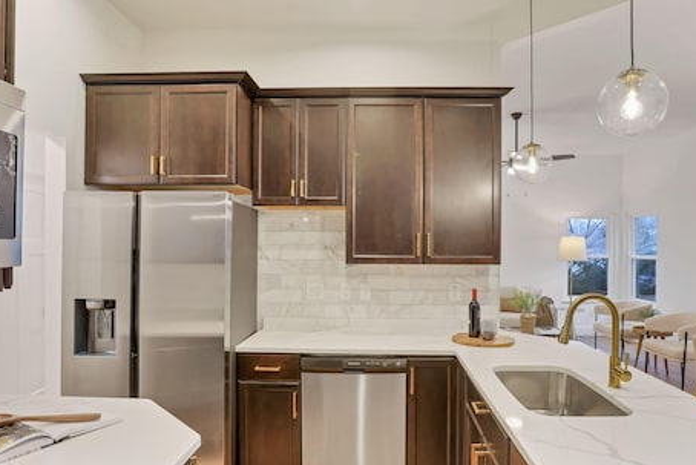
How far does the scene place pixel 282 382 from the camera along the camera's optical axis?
2.85 m

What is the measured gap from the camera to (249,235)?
3185 mm

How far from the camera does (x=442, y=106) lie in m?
3.11

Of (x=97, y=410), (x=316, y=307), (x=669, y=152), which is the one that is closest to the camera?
(x=97, y=410)

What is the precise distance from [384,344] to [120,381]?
4.85 feet

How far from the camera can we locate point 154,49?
363cm

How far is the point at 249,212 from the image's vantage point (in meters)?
3.17

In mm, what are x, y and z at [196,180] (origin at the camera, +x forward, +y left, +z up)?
(2952, 879, 300)

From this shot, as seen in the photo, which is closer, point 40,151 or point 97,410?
point 97,410

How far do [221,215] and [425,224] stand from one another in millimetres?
1229

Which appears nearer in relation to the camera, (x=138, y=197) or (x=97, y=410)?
(x=97, y=410)

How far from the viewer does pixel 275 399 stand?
2861mm

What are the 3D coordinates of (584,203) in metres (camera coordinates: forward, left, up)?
(7.93, -3.90, 0.47)

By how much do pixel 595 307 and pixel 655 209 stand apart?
169 cm

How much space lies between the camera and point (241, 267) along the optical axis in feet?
9.90

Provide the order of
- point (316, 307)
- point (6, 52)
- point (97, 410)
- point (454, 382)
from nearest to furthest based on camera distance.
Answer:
point (6, 52) → point (97, 410) → point (454, 382) → point (316, 307)

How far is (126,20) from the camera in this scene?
346cm

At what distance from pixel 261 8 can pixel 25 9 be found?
1312mm

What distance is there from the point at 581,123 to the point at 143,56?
4.93 m

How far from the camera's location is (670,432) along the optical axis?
144cm

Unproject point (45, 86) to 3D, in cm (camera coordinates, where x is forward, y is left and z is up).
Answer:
(272, 159, 76)

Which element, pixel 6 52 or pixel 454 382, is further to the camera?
pixel 454 382

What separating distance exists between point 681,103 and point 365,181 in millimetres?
4085
